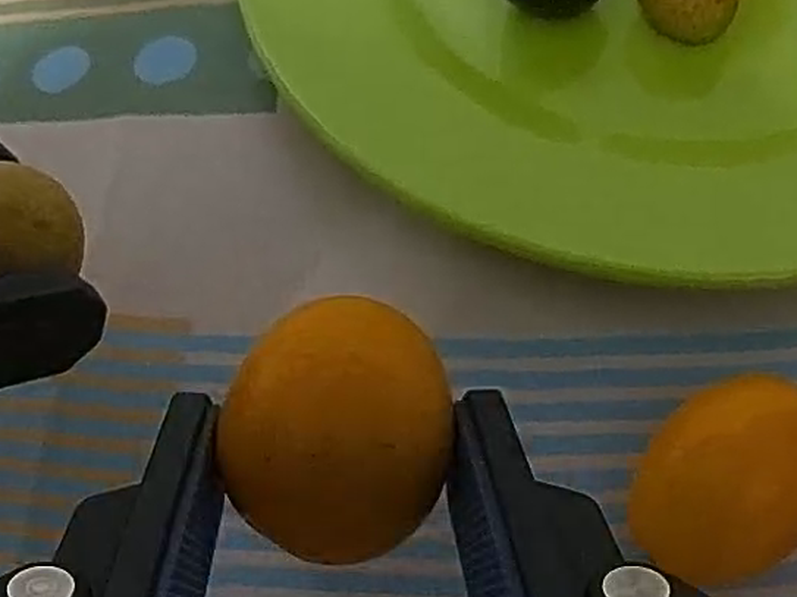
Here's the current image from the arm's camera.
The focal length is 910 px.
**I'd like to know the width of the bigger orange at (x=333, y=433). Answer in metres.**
That'd be about 0.030 m.

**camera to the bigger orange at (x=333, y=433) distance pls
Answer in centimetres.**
Depth: 10.5 cm.

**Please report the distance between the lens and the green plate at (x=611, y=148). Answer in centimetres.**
The camera is 18.7 cm from the green plate at (x=611, y=148).

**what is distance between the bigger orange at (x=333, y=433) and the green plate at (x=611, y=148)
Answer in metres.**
The distance is about 0.108 m.

